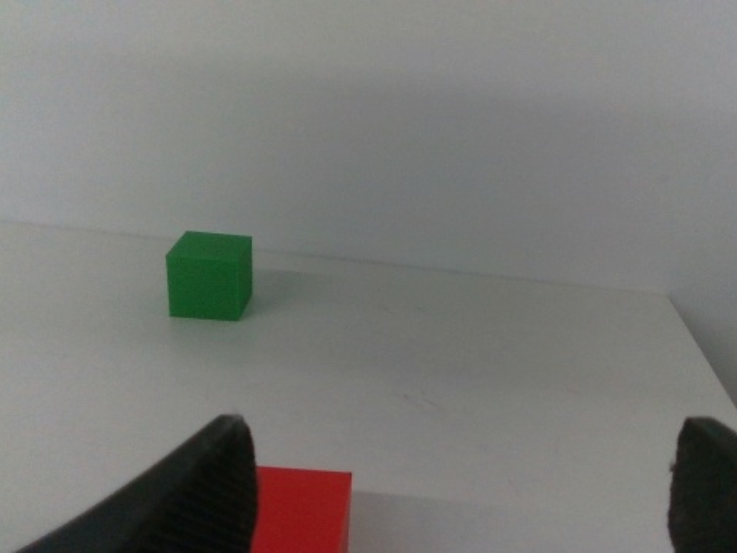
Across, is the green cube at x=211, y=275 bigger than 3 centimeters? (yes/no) Yes
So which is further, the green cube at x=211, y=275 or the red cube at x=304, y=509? The green cube
